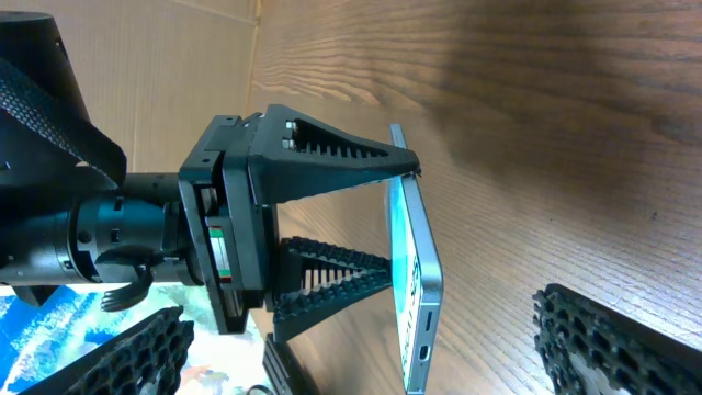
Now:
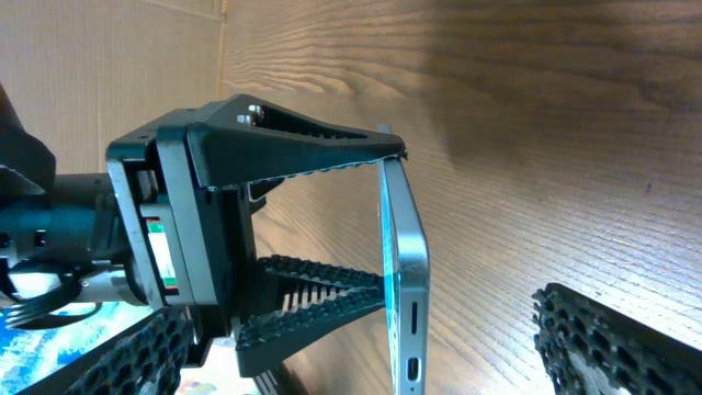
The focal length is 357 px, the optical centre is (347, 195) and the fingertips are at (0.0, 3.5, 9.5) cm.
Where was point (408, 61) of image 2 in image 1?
[433, 78]
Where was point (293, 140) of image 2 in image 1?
[330, 166]
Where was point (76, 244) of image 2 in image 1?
[146, 240]
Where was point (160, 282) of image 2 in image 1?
[216, 273]
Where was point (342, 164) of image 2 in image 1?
[367, 182]
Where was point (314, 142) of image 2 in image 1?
[345, 165]
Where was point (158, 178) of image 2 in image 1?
[219, 194]
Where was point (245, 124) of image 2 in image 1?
[290, 150]
